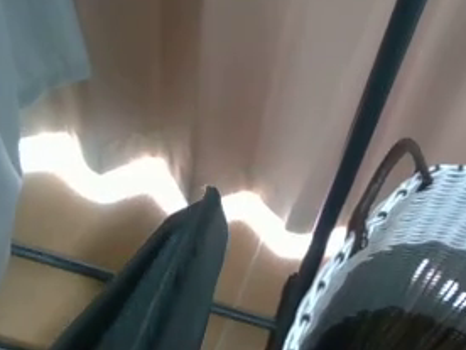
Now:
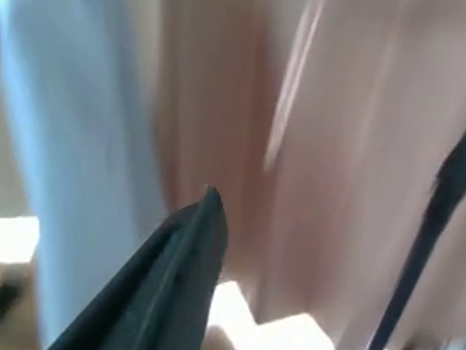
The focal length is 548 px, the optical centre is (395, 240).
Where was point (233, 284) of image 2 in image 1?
[156, 149]
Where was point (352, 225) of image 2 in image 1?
[302, 47]
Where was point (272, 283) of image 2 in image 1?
[206, 149]
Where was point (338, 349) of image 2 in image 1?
[289, 227]
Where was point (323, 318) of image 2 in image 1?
[271, 191]
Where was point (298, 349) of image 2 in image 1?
[244, 218]
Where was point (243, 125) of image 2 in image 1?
out of view
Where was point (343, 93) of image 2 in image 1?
out of view
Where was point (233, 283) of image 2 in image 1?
[156, 146]
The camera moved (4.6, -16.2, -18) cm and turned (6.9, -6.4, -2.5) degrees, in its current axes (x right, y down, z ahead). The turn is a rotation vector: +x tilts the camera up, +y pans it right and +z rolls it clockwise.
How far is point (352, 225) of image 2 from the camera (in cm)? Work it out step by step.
Same point in image 1: (302, 47)
Lens distortion: small
Corrected for the turn = (302, 47) rotated by (-6.9, 6.4, 2.5) degrees = (373, 118)
Shift in y = 118 − 225 = -107 px
Pixels from centre = 118 − 240 = -122 px
Depth = (focal length × move down − pixels from centre × move ahead) / shift = (548 × (-16.2) − (-122) × (-18)) / (-107) = (-8877.6 − 2196) / (-107) = -11073.6 / (-107) = 103.5 cm
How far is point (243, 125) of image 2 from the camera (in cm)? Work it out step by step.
Same point in image 1: out of view, so can't triangulate
Depth by eye ≈ 91.6 cm
